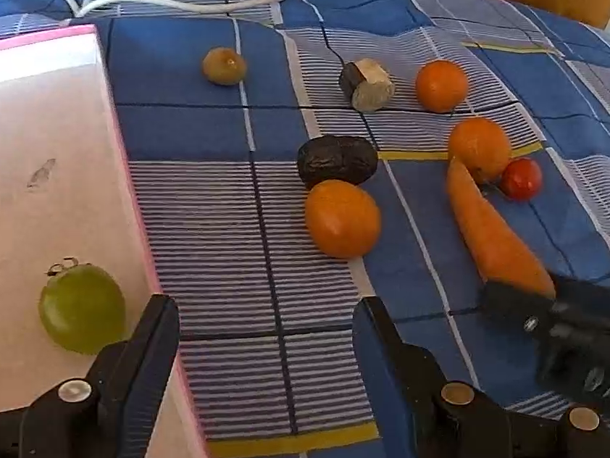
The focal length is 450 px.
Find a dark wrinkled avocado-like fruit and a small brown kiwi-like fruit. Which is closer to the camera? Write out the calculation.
Dark wrinkled avocado-like fruit: at (337, 160), depth ≈ 20.9 cm
Small brown kiwi-like fruit: at (224, 66), depth ≈ 28.1 cm
Compare the depths: 20.9 < 28.1
Closer: dark wrinkled avocado-like fruit
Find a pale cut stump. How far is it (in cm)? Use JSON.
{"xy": [367, 86], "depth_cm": 27.4}
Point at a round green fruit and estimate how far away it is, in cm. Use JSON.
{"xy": [81, 309], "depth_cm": 14.2}
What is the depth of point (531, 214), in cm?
23.9
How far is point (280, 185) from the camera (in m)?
0.235
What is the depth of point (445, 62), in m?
0.285
